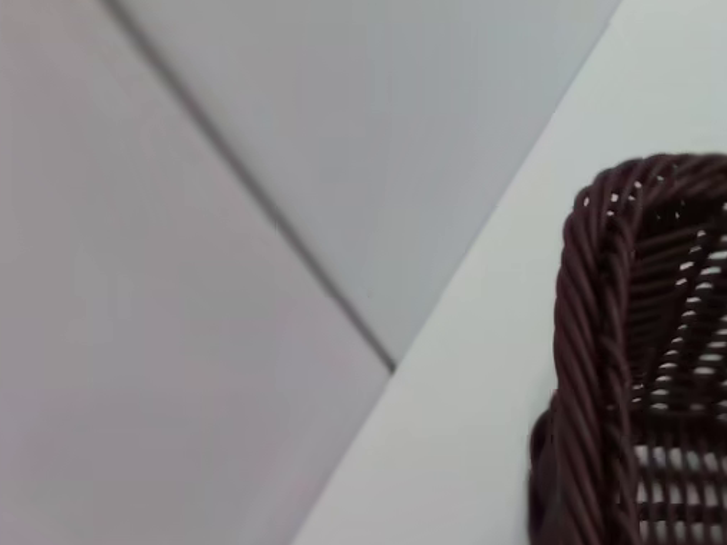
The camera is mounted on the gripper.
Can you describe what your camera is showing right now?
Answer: I see part of a dark brown wicker basket at the right on a white surface, beside pale grey panels with a dark seam between them.
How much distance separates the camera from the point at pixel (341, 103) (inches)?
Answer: 14.6
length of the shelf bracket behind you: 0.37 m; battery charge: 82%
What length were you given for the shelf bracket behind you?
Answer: 0.37 m
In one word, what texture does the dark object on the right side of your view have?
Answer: Woven
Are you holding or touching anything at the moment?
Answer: I can't see my gripper in this view, so I can't tell whether it's holding or touching anything.
